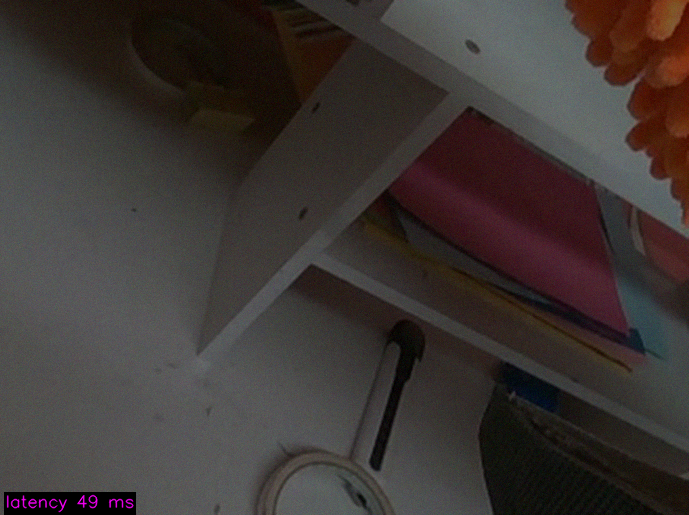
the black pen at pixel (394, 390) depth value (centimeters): 58.0
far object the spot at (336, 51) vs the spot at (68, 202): spot at (336, 51)
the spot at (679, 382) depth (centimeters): 57.7
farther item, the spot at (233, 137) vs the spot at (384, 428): spot at (233, 137)
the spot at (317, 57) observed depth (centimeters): 65.5
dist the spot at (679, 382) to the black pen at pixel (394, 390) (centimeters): 18.8
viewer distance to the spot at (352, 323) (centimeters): 61.1
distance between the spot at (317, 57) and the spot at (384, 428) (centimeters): 29.2
